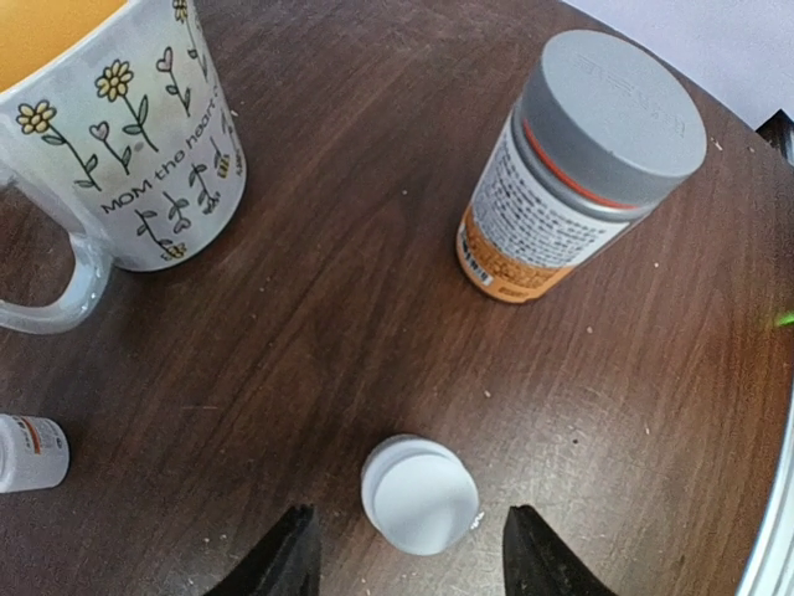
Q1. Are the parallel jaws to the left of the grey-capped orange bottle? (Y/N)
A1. Y

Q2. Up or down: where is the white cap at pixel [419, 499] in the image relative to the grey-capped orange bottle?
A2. down

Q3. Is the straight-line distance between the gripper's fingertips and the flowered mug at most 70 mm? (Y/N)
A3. N

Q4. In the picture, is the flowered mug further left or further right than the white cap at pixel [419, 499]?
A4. left

